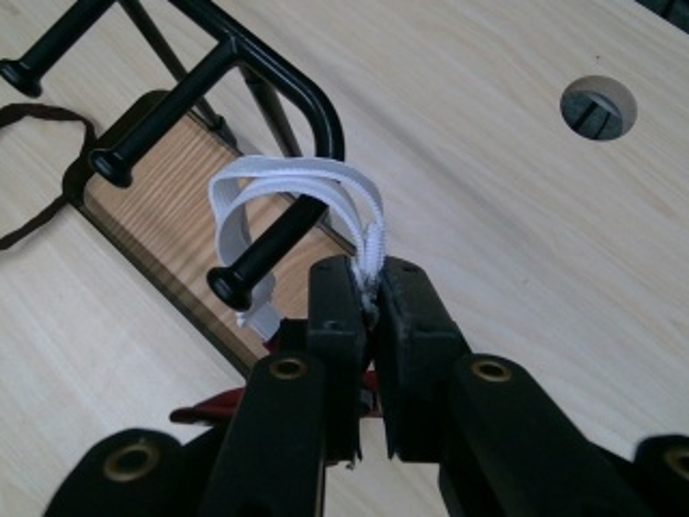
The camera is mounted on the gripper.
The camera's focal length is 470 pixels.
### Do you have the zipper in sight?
No.

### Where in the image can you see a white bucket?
Not in frame.

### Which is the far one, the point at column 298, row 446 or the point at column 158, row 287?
The point at column 158, row 287.

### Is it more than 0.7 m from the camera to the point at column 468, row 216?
No.

